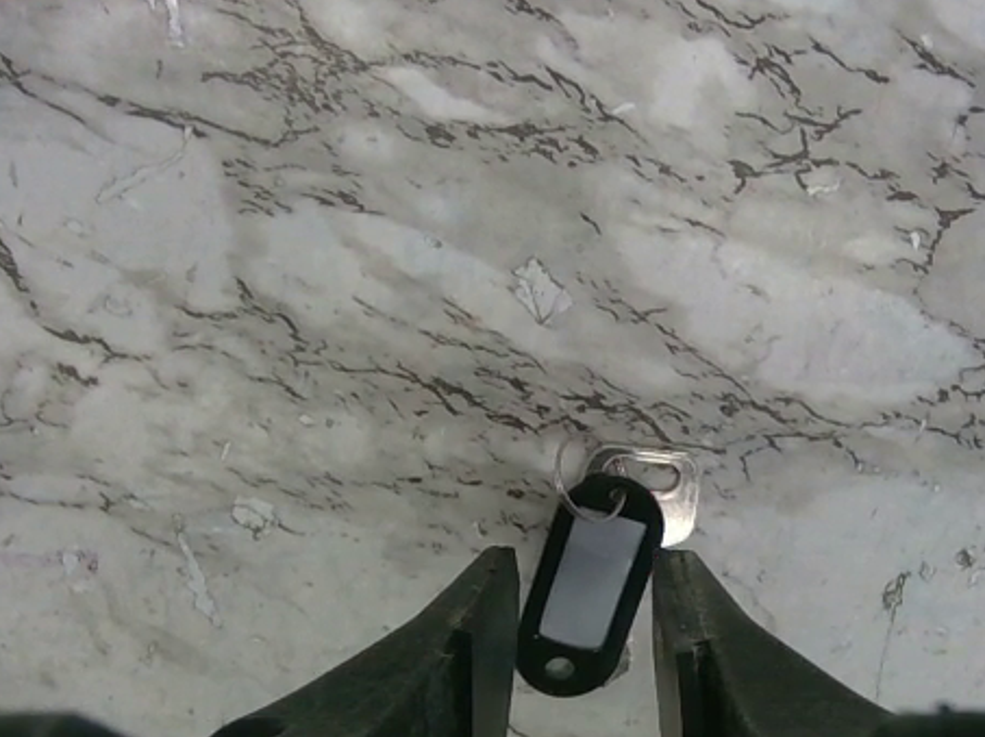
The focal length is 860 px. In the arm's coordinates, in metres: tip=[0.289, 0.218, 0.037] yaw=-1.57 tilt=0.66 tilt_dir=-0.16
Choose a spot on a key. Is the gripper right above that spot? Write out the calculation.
Key: at (599, 553)
Spot straight below the gripper: (575, 529)
Gap right in the image ≈ 0.005 m
Gap up in the image ≈ -0.005 m
Image right, in the arm's axes = (cos(yaw), sin(yaw)) = (cos(-1.57), sin(-1.57)) = (0.001, -1.000)
Image up, in the arm's axes = (-sin(yaw), cos(yaw)) = (1.000, 0.001)
Move = gap right · image right + gap up · image up = 0.005 · (0.001, -1.000) + (-0.005) · (1.000, 0.001) = (-0.005, -0.005) m
Target = tip + move = (0.289, 0.218) + (-0.005, -0.005) = (0.284, 0.213) m
Length of the move = √((-0.005)² + (-0.005)²) = 0.007 m
Lined up (within 0.02 m)? 0.007 < 0.02, so yes
